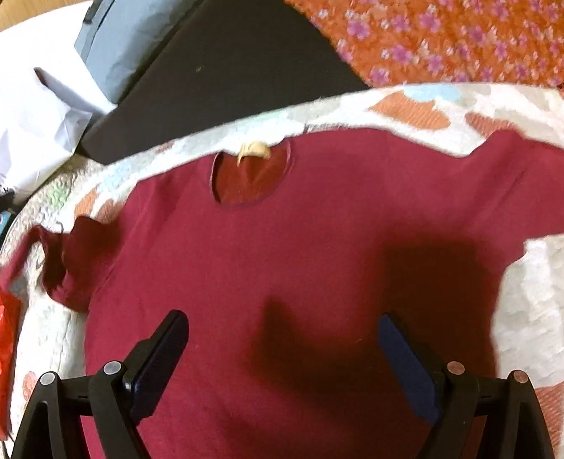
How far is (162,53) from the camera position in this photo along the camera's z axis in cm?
33.3

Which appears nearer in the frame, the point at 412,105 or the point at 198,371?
the point at 198,371

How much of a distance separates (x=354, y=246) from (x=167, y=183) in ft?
0.777

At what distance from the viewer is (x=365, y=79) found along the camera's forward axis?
0.338 metres

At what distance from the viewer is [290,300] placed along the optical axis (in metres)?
0.176

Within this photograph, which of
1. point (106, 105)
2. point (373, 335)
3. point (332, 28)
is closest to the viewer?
point (373, 335)

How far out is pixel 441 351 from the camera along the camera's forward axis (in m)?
0.122

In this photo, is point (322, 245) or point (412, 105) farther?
point (412, 105)

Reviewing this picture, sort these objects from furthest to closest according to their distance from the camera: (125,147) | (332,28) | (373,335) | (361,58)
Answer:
(125,147), (361,58), (332,28), (373,335)

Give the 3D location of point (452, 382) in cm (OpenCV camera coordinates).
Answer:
(5.4, 4.7, 5.7)

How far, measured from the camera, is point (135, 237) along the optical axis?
0.270 m

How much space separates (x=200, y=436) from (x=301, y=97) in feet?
1.419

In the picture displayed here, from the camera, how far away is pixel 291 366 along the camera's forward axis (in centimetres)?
14.7

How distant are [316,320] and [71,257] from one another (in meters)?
0.294

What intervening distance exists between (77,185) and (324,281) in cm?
64.0

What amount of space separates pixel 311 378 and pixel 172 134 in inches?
18.28

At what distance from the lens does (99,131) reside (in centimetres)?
45.7

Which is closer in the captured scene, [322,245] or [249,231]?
[322,245]

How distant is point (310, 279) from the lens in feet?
0.592

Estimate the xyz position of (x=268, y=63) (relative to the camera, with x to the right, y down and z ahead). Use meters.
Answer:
(-0.019, -0.251, 0.334)

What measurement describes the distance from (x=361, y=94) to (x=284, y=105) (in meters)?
0.122

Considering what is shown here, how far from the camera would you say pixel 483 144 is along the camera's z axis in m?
0.174

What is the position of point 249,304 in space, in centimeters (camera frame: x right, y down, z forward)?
(-2.4, 5.5, 18.3)
